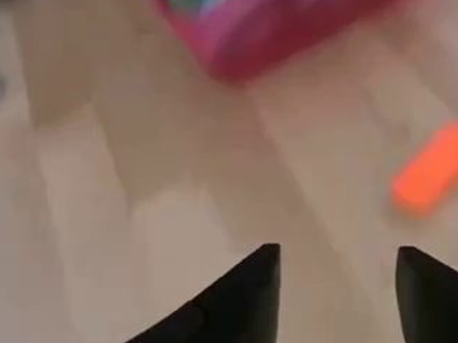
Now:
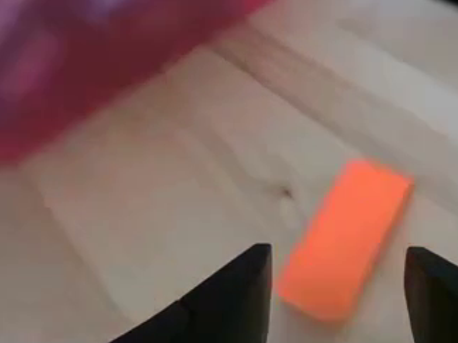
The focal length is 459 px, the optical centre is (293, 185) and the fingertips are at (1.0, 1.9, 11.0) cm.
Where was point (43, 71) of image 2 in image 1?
[267, 32]
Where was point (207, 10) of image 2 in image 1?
out of view
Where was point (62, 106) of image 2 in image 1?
[273, 53]
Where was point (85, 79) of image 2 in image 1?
[289, 37]
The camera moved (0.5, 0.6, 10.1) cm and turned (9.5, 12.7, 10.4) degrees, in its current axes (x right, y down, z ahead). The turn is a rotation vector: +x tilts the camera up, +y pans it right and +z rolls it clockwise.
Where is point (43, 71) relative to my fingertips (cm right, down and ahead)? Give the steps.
In image 1: (267, 32)
Lens distortion: small
Without the rotation = (267, 32) rotated by (-9.5, -12.7, -10.4) degrees = (144, 124)
Disparity in x = 144 - 43 = 101 px
Pixels from centre = 144 - 293 = -149 px
Depth = (focal length * move right - pixels from centre * move ahead) / disparity = (459 * 0.5 - (-149) * 10.1) / 101 = (229.5 - (-1504.9)) / 101 = 1734.4 / 101 = 17.2 cm
Right of the camera = (x - centre x) * depth / focal length = (43 - 293) * 17.2 / 459 = -9.4 cm
Down from the camera = (y - centre y) * depth / focal length = (71 - 185) * 17.2 / 459 = -4.3 cm
Offset = (right, down, depth) - fingertips = (-9.4, -4.3, 17.2) - (1.0, 1.9, 11.0) = (-10.4, -6.2, 6.2) cm
Would the fingertips close on that exact spot? no
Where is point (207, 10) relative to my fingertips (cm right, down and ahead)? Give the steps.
In image 1: out of view, so can't triangulate
Depth: about 20.3 cm
Right of the camera = (x - centre x) * depth / focal length = (207 - 293) * 20.3 / 459 = -3.8 cm
Down from the camera = (y - centre y) * depth / focal length = (10 - 185) * 20.3 / 459 = -7.7 cm
Offset = (right, down, depth) - fingertips = (-3.8, -7.7, 20.3) - (1.0, 1.9, 11.0) = (-4.8, -9.6, 9.3) cm
Would the fingertips close on that exact spot? no
